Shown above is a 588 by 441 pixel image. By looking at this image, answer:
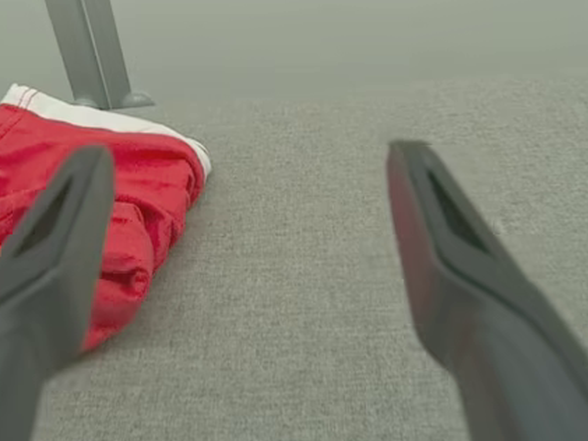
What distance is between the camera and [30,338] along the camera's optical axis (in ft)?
0.262

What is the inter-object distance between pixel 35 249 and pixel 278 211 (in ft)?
0.877

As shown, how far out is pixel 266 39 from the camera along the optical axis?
758 millimetres

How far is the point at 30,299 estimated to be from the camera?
8.0cm

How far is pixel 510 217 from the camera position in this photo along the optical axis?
1.103ft

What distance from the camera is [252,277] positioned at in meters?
0.316

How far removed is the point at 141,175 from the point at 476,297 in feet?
0.883

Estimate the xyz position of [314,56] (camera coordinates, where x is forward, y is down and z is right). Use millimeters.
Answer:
(770, -185, 25)

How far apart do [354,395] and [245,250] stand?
94 mm

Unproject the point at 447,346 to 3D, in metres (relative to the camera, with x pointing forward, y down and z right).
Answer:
(0.091, 0.015, 0.019)

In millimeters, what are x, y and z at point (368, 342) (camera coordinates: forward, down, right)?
(284, 46, 28)

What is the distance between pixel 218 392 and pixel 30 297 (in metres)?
0.196

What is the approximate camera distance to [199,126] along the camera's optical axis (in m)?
0.448

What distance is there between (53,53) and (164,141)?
0.500 m

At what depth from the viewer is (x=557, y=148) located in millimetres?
385

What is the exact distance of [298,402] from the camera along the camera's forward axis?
264mm

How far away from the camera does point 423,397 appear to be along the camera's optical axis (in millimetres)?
263

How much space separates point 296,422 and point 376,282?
0.247 feet
